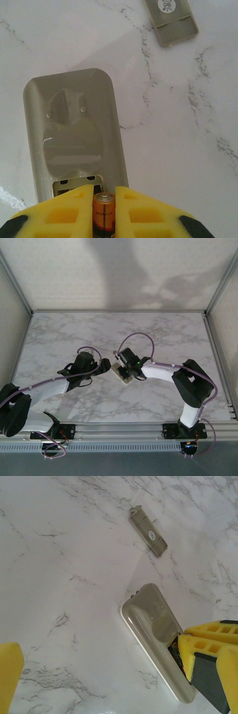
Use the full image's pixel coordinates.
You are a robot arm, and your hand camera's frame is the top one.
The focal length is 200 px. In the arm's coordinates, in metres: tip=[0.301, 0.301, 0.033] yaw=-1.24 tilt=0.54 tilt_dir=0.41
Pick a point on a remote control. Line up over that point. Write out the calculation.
Remote control: at (73, 128)
Spot straight below the gripper: (104, 196)
Error right in the picture: about -0.016 m
Error up in the picture: about 0.032 m
Picture right, in the arm's axes = (cos(yaw), sin(yaw)) = (cos(-1.24), sin(-1.24)) = (0.325, -0.946)
Picture up, in the arm's axes = (-sin(yaw), cos(yaw)) = (0.946, 0.325)
Move = error right * picture right + error up * picture up = -0.016 * (0.325, -0.946) + 0.032 * (0.946, 0.325) = (0.025, 0.026) m
Goal = tip + move = (0.301, 0.301) + (0.025, 0.026) = (0.326, 0.327) m
Length of the move = sqrt(0.025^2 + 0.026^2) = 0.036 m
Lined up before the move (within 0.02 m)? 0.036 >= 0.02, so no
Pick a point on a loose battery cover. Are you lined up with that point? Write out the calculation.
Loose battery cover: at (171, 17)
Spot straight below the gripper: (104, 196)
Error right in the picture: about 0.039 m
Error up in the picture: about 0.101 m
Picture right, in the arm's axes = (cos(yaw), sin(yaw)) = (cos(-1.24), sin(-1.24)) = (0.325, -0.946)
Picture up, in the arm's axes = (-sin(yaw), cos(yaw)) = (0.946, 0.325)
Move = error right * picture right + error up * picture up = 0.039 * (0.325, -0.946) + 0.101 * (0.946, 0.325) = (0.108, -0.004) m
Goal = tip + move = (0.301, 0.301) + (0.108, -0.004) = (0.409, 0.297) m
Length of the move = sqrt(0.108^2 + (-0.004)^2) = 0.108 m
Lined up (within 0.02 m)? 0.108 >= 0.02, so no
